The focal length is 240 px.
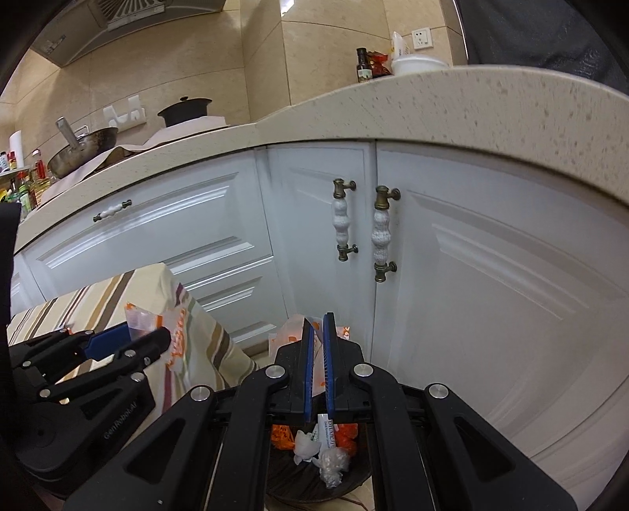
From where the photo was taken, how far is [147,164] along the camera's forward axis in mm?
411

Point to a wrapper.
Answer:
(288,334)

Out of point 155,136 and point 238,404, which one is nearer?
point 238,404

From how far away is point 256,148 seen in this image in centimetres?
54.7

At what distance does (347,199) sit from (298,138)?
0.133 meters

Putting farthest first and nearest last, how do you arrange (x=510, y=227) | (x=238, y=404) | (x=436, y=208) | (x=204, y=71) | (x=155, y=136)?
1. (x=204, y=71)
2. (x=155, y=136)
3. (x=436, y=208)
4. (x=510, y=227)
5. (x=238, y=404)

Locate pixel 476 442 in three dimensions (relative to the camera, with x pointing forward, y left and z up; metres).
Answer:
(0.044, -0.046, -0.052)

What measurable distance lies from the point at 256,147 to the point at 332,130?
0.363 metres

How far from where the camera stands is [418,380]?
1.033 feet

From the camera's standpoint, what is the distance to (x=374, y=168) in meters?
0.262

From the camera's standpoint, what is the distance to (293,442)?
351 millimetres

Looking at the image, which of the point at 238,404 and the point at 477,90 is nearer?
the point at 238,404

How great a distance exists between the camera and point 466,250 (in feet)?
0.623

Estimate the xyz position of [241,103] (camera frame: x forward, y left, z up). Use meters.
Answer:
(0.915, 0.360, 0.756)

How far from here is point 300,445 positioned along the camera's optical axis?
34.7cm

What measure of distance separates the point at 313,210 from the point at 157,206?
38.7 centimetres

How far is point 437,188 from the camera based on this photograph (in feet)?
0.642

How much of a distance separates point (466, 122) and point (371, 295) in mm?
284
